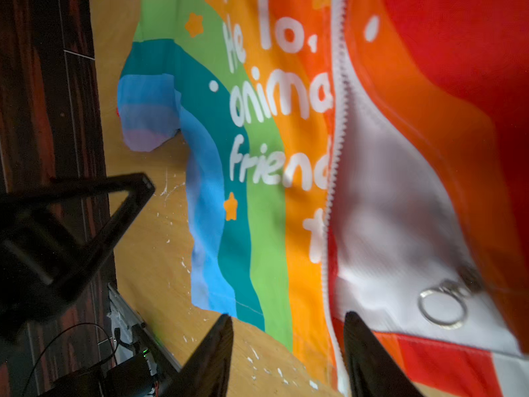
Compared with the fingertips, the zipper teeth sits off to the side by 3 centimeters right.
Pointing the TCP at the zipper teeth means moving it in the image up.
